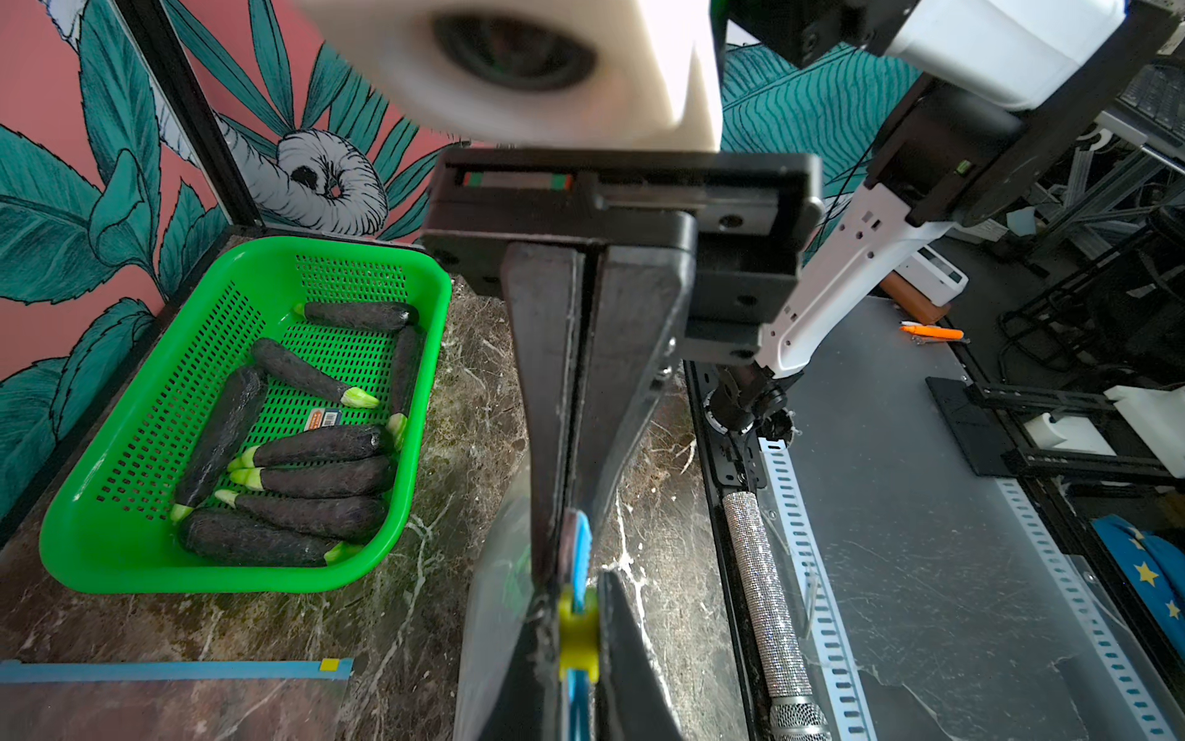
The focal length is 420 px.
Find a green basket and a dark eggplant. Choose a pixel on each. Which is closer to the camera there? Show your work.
Green basket: pixel (108, 533), depth ≈ 35.1 cm
Dark eggplant: pixel (236, 410), depth ≈ 45.7 cm
Compare the depths: 35.1 < 45.7
Answer: green basket
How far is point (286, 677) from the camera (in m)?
0.366
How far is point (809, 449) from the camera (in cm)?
59.7
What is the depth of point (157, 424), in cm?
40.4
